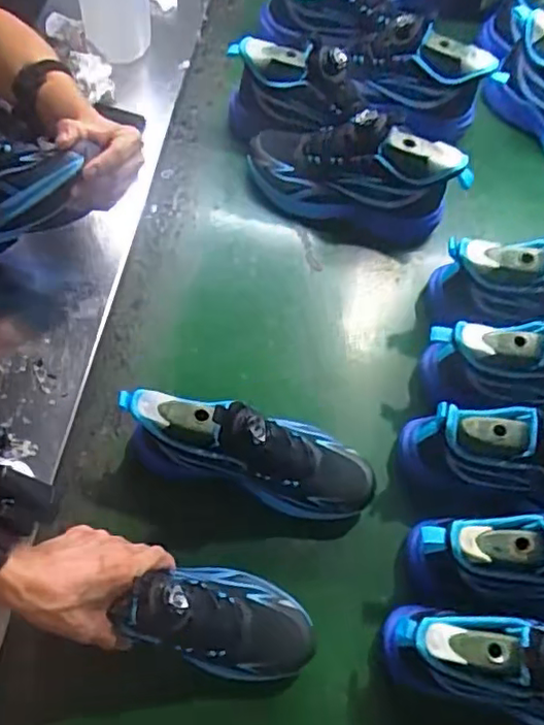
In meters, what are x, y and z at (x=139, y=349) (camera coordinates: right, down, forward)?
(-0.163, -0.015, 0.746)

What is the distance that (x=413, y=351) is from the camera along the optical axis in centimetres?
77.4

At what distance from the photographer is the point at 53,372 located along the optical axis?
0.682 m

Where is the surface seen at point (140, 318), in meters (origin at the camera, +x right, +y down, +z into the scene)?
(-0.163, -0.053, 0.756)

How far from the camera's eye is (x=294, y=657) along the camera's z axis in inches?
22.80

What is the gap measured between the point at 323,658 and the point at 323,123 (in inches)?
24.83

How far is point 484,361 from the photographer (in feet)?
2.172

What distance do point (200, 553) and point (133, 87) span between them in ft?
2.111

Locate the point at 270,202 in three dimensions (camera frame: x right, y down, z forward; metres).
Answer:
(-0.005, -0.208, 0.831)

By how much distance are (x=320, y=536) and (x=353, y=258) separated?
35.6 centimetres

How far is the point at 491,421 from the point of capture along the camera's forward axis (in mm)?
629

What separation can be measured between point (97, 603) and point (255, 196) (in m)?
0.560

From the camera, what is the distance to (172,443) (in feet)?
1.979

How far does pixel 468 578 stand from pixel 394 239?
437mm

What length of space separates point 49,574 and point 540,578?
43.7 centimetres

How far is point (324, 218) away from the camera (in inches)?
32.64

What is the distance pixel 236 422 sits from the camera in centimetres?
56.5

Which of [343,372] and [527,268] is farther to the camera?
[343,372]

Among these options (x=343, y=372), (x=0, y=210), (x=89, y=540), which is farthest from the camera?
(x=343, y=372)

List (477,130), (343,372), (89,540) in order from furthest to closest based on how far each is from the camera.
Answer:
(477,130) > (343,372) > (89,540)

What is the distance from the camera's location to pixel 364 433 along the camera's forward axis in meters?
0.751

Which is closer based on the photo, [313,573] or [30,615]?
[30,615]

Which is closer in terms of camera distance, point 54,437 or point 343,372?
point 54,437
